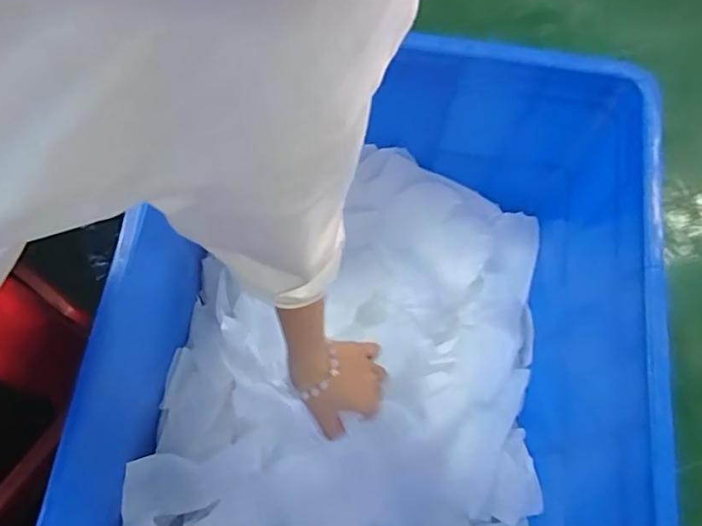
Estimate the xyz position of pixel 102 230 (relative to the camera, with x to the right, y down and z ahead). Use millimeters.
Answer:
(-390, -48, 891)

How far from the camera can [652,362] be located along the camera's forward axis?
515 millimetres

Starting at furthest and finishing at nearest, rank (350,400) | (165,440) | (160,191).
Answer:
(165,440), (350,400), (160,191)

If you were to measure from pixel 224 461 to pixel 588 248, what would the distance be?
0.48 meters

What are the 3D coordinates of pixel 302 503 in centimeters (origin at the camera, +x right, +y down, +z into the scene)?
(-5.5, 26.9, 62.5)

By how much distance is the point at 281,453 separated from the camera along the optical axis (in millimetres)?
642

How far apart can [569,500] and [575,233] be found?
310 mm

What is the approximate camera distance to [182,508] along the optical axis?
635 millimetres

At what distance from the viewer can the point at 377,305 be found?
75.2 cm

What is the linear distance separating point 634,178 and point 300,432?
433 millimetres

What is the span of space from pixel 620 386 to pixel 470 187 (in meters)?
0.38

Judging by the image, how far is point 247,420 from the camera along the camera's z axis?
66.2 centimetres

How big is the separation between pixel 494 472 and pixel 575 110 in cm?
43.5

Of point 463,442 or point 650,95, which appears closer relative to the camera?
point 650,95

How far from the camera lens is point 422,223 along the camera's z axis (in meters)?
0.83

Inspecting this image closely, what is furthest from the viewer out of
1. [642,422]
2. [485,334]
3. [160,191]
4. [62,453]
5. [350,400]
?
[485,334]

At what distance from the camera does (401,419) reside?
671 millimetres

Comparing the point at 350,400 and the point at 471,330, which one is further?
the point at 471,330

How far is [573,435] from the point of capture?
63.9 centimetres

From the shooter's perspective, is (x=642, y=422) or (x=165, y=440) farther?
(x=165, y=440)

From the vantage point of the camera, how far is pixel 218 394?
68.3 centimetres

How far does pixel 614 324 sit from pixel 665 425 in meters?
0.13

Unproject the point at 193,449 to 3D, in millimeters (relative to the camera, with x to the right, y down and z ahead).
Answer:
(-185, 218, 648)
